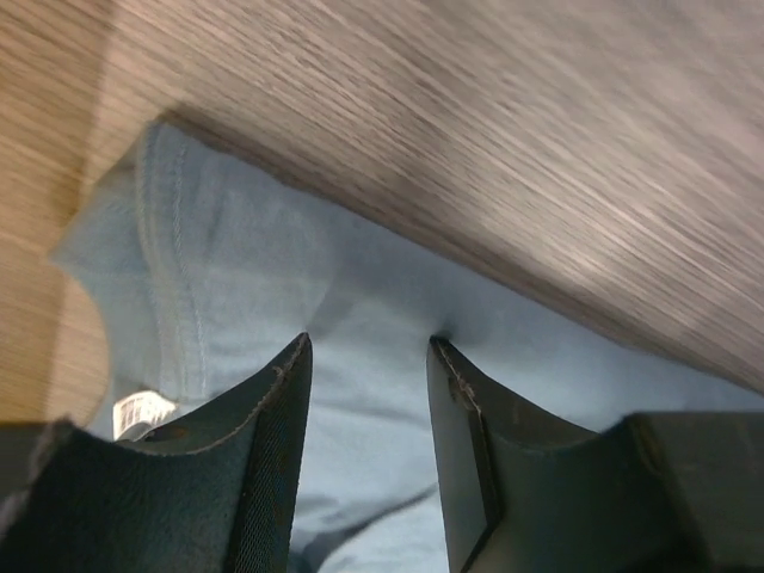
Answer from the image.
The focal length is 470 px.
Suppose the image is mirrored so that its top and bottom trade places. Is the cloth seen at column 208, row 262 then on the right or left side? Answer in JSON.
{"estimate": "left"}
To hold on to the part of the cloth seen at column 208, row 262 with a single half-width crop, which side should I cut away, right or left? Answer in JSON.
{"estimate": "right"}
